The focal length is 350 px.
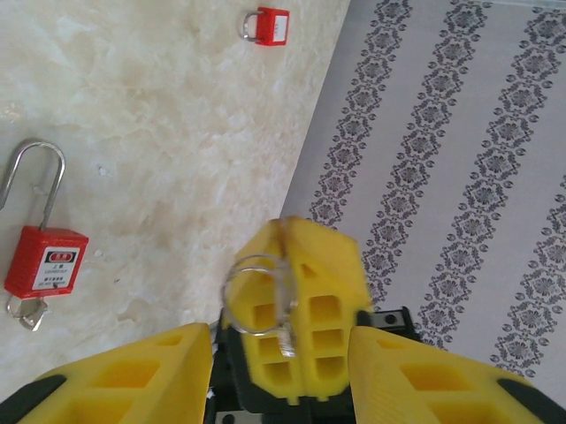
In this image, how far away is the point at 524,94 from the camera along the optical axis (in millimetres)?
599

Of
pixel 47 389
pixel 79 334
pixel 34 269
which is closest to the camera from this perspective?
pixel 47 389

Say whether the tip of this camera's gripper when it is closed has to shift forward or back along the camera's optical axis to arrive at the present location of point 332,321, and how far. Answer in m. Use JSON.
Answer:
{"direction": "forward", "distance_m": 0.024}

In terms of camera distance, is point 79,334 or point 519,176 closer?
point 79,334

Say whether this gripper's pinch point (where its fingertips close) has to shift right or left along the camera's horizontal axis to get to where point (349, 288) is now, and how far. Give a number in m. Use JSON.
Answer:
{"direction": "right", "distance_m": 0.023}

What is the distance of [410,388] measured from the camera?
0.203 ft

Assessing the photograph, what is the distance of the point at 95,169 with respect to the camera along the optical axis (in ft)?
0.88

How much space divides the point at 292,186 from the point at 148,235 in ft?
1.42

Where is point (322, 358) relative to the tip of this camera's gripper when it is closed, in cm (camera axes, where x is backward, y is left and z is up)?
(-3.0, -1.5, -1.7)

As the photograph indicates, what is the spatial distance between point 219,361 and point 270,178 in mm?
435

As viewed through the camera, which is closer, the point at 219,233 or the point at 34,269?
the point at 34,269

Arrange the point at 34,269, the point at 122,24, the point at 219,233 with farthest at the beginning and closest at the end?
the point at 219,233 > the point at 122,24 > the point at 34,269

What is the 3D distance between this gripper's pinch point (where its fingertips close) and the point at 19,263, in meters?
0.22

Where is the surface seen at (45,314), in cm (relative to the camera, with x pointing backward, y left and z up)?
(-27.0, 18.2, -7.9)

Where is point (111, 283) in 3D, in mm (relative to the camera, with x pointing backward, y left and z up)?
(-325, 155, -65)

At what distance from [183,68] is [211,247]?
24.2cm

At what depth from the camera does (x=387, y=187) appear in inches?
26.71

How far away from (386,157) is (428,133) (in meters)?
0.09

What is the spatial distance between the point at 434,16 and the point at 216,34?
51.2 centimetres

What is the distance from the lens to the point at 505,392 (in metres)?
0.06

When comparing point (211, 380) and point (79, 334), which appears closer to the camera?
point (211, 380)

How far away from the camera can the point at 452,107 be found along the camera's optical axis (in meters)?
0.64

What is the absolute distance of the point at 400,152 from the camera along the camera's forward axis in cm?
67.1

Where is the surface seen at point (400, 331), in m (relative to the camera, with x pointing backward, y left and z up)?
(-0.172, -0.061, -0.058)

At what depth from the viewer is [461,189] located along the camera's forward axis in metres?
0.63

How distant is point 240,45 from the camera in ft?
1.26

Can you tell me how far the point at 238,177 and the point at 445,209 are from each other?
0.40m
